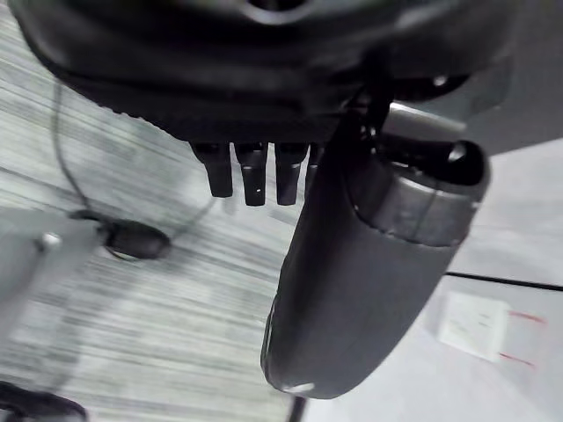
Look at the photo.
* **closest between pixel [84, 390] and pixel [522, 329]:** pixel [522, 329]
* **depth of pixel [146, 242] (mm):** 545
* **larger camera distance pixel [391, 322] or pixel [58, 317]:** pixel [58, 317]
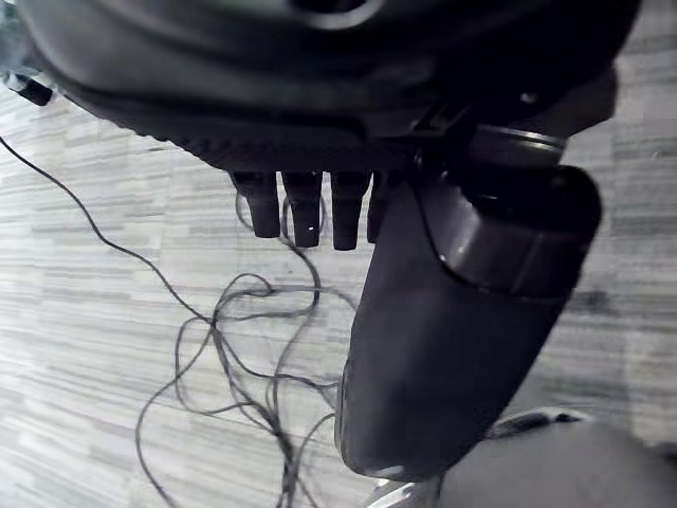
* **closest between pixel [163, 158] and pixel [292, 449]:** pixel [292, 449]
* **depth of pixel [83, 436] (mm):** 931
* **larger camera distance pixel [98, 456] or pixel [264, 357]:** pixel [98, 456]
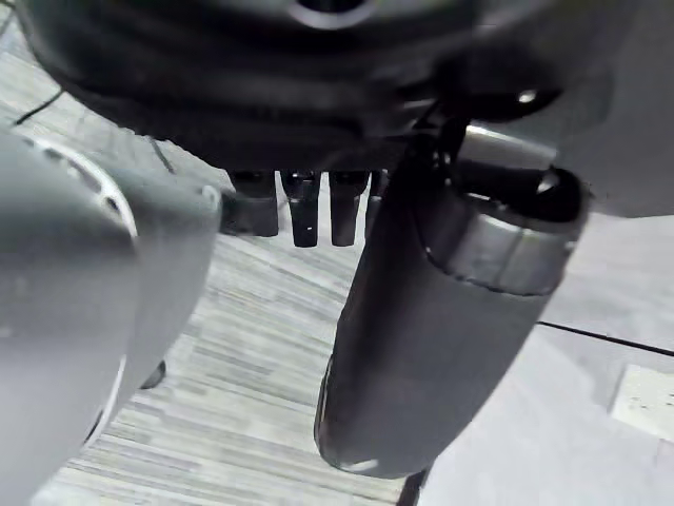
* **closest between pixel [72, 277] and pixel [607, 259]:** pixel [72, 277]
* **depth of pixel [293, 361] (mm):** 679
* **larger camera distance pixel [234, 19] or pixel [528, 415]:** pixel [528, 415]
